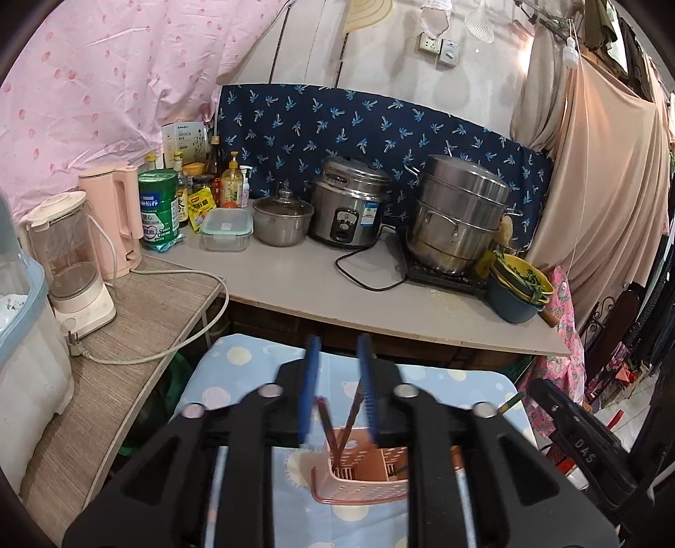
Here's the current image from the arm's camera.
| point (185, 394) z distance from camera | 13.5 inches |
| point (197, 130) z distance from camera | 31.6 inches |
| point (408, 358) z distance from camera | 27.2 inches |
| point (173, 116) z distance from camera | 25.8 inches |
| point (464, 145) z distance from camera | 33.2 inches |
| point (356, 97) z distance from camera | 31.4 inches |
